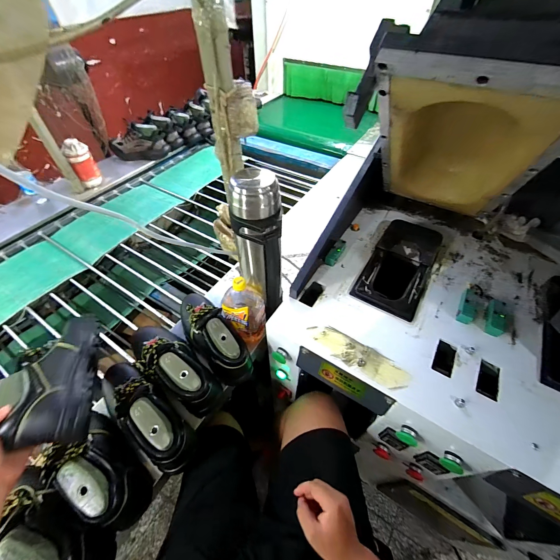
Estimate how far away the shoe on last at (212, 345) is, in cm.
68.0
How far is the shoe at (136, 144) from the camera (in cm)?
136.2
